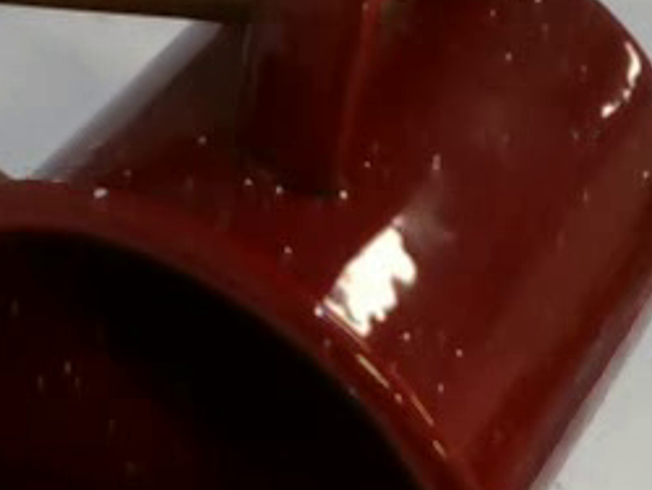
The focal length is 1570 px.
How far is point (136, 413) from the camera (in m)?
0.23
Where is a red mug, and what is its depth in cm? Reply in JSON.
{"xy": [293, 319], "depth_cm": 15.9}
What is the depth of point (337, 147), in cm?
16.4
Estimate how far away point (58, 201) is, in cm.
16.6
